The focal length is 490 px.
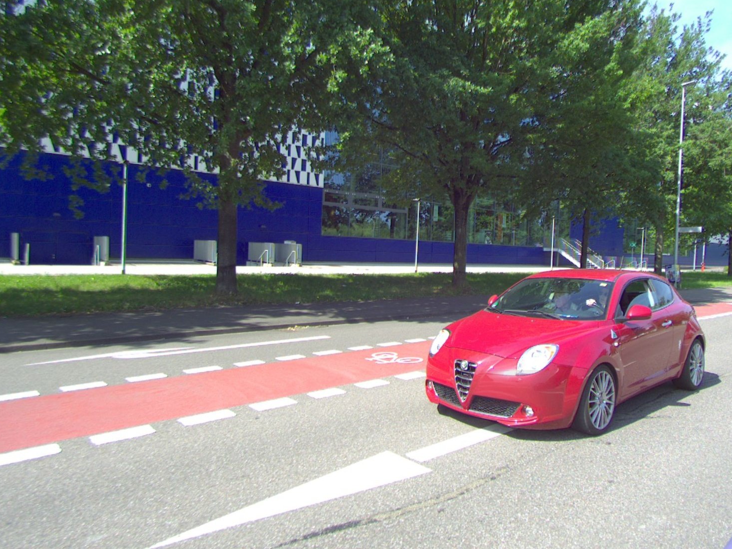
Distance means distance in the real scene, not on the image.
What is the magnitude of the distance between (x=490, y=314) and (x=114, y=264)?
71.3 feet

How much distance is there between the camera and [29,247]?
22.9 m

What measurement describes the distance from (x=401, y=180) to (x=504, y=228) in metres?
38.5

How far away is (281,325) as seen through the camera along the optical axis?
35.9 feet

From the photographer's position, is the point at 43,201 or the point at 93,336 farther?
the point at 43,201

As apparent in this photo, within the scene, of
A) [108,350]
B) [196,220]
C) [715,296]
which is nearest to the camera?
[108,350]

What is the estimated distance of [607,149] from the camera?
20.9 meters

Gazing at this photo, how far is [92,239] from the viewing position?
959 inches

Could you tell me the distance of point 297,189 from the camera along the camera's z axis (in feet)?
102

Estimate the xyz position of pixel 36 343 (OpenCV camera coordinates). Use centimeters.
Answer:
(-536, 108, 820)

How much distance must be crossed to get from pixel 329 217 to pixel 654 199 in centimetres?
2740

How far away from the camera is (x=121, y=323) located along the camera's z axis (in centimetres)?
1020

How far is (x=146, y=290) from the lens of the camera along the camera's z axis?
1516cm

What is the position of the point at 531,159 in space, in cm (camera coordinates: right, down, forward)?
(747, -498, 2205)

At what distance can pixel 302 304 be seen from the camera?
14.3 meters

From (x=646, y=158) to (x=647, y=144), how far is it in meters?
0.71

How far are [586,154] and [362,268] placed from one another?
13884mm

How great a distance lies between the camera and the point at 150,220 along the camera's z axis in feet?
85.1

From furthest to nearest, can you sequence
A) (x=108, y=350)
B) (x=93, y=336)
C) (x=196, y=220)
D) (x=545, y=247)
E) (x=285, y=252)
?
(x=545, y=247)
(x=285, y=252)
(x=196, y=220)
(x=93, y=336)
(x=108, y=350)

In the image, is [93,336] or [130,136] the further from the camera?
[130,136]

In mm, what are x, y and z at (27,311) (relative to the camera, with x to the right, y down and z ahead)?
(-7232, 762, 10763)

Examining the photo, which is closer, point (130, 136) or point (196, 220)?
point (130, 136)

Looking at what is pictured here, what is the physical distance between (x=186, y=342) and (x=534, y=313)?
20.8ft
